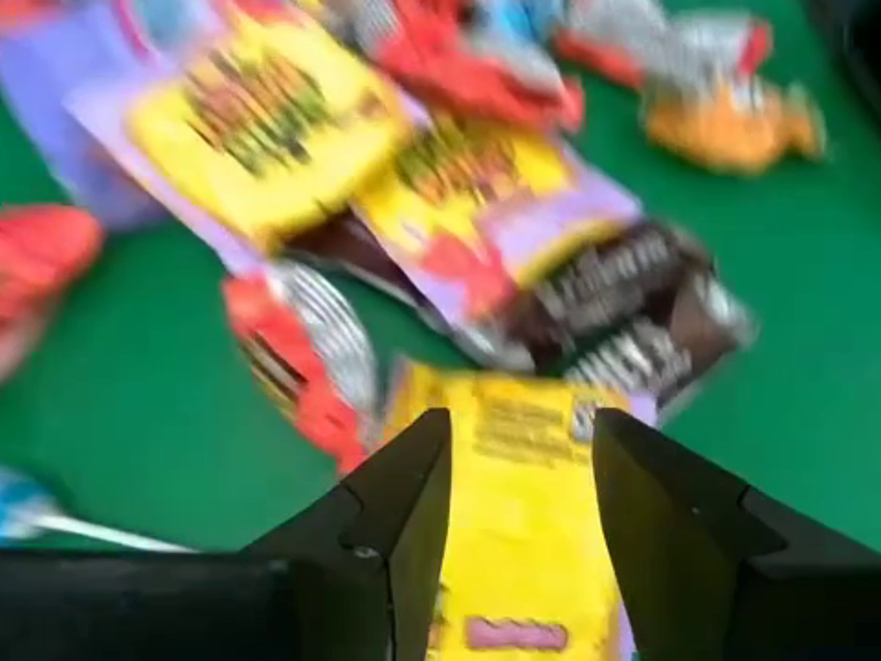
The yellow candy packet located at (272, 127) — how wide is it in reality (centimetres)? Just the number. 6.8
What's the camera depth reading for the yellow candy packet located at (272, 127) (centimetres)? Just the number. 17.5
